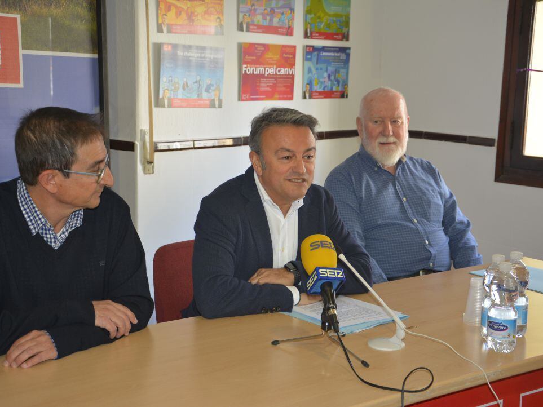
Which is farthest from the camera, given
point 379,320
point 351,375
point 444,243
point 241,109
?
point 241,109

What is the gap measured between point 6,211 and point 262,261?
872mm

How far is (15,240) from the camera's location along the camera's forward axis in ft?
5.85

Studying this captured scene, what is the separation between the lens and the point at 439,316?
199 cm

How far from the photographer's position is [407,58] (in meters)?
4.45

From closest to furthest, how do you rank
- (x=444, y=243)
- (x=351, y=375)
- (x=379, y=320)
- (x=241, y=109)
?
(x=351, y=375) → (x=379, y=320) → (x=444, y=243) → (x=241, y=109)

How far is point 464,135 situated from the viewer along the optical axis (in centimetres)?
413

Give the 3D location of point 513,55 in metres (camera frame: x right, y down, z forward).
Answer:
(1.49, -0.91, 3.80)

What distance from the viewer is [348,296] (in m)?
2.18

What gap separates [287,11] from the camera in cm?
391

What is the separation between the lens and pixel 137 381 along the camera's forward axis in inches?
58.4

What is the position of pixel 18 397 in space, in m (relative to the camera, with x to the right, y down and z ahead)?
(-0.57, 0.43, 1.38)

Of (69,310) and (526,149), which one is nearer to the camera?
(69,310)

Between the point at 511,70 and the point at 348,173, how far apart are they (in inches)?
60.3

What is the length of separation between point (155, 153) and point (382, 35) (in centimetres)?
216

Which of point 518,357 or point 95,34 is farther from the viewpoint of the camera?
point 95,34

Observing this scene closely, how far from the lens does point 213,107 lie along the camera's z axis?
3.60m

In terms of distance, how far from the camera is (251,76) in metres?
3.78

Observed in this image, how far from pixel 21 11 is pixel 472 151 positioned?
2831 mm

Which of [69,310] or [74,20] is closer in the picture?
[69,310]

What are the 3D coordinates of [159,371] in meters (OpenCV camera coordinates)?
(-0.28, 0.42, 1.54)

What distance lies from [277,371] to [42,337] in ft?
2.01

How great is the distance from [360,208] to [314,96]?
144 centimetres
